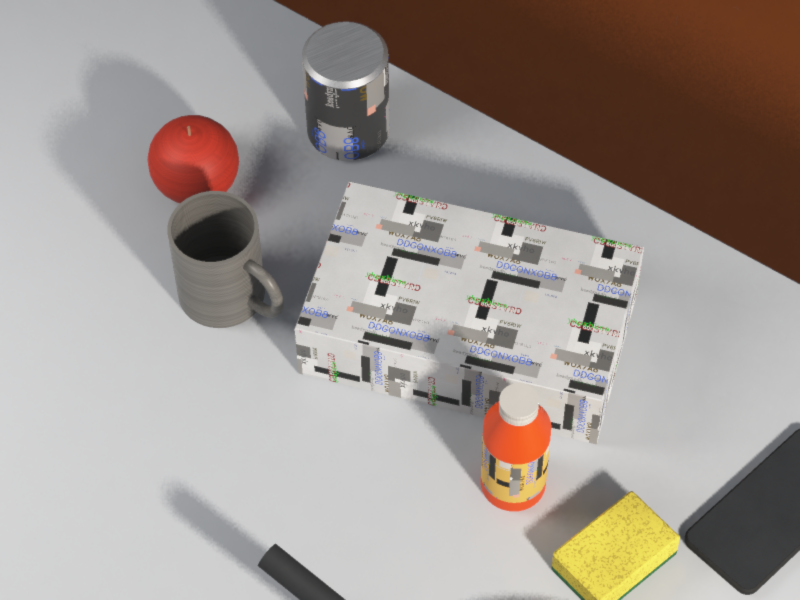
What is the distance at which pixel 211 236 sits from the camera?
1853mm

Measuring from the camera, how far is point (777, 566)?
1.707 m

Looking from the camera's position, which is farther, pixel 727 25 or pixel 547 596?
pixel 727 25

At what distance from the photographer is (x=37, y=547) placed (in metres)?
1.731

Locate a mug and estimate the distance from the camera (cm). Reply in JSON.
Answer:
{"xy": [224, 282], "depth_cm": 178.7}

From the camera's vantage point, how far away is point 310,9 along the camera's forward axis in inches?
123.91

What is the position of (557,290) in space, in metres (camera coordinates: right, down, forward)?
(0.128, -0.008, 1.777)

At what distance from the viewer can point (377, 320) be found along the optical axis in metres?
1.762

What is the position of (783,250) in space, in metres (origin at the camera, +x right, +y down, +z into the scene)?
(0.510, -0.066, 2.909)

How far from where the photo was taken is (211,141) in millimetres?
1865

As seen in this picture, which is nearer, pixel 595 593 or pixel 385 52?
pixel 595 593

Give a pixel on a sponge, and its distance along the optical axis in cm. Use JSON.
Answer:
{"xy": [616, 551], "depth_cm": 169.3}

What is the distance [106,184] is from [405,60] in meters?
1.220

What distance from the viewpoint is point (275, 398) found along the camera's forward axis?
180.5cm

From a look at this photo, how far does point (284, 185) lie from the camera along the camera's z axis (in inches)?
75.77

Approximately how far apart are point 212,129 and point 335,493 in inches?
13.45

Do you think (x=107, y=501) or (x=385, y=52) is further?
(x=385, y=52)

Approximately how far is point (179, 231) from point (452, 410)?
10.66 inches

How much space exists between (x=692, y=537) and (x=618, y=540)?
65 mm
